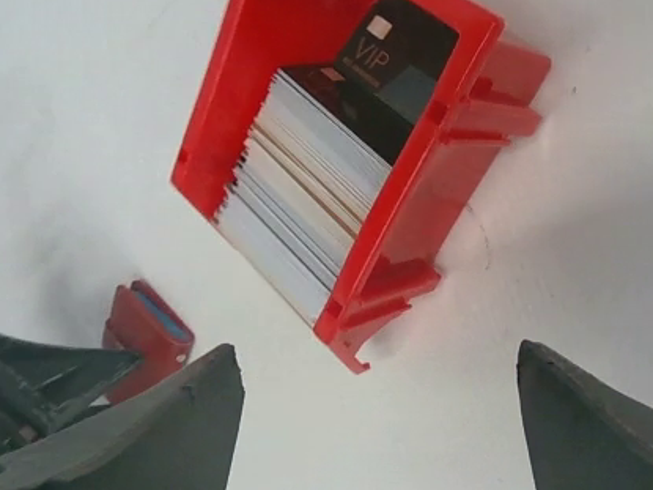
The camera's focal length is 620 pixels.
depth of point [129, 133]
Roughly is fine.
In camera coordinates, point [129, 133] has a depth of 0.49 m.
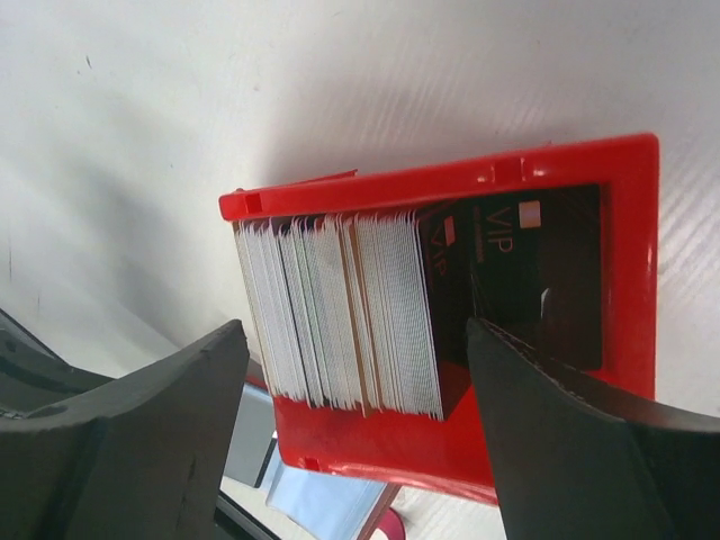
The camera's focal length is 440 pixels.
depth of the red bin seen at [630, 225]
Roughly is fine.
In camera coordinates, the red bin seen at [630, 225] has a depth of 0.11 m.
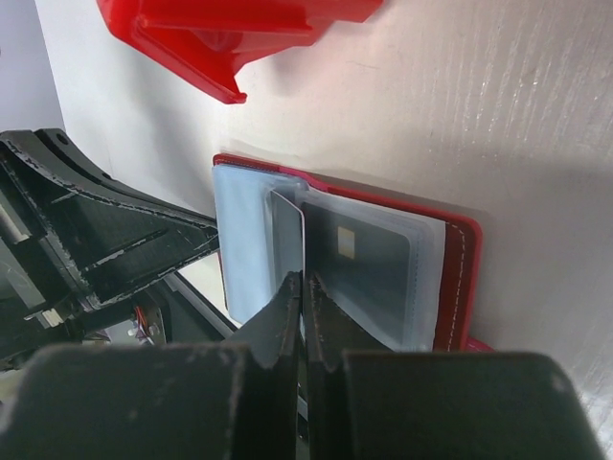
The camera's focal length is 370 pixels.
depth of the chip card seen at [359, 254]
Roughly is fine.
In camera coordinates, the chip card seen at [359, 254] has a depth of 0.15 m.
